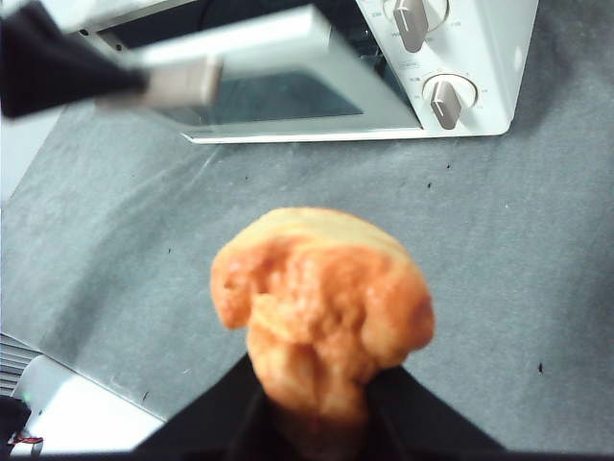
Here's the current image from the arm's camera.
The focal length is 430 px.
[request] which of the oven @ 479,59 and the orange-tan bread @ 321,308 does the camera see from farther away
A. the oven B. the orange-tan bread
[reply] A.
[request] In terms of depth, which comes first from the camera: point 198,309 or point 573,28?
A. point 573,28 B. point 198,309
[reply] A.
[request] Quick one: depth of point 118,443?
A. 833 mm B. 1685 mm C. 203 mm D. 412 mm
[reply] D.
[request] How far does the camera sit from point 130,135?
A. 1007 mm B. 1519 mm C. 668 mm
[reply] C.
[request] Which sits further from the lens, point 495,383 or point 362,235?
A. point 362,235 B. point 495,383
[reply] B.
[request] Roughly how far is the oven @ 479,59 from the orange-tan bread @ 321,308 in the actual scene?
A. 244 mm B. 172 mm C. 487 mm D. 345 mm
[reply] A.
[request] Find the distance between point 136,310 and the camera.
A. 972 mm B. 487 mm
[reply] B.
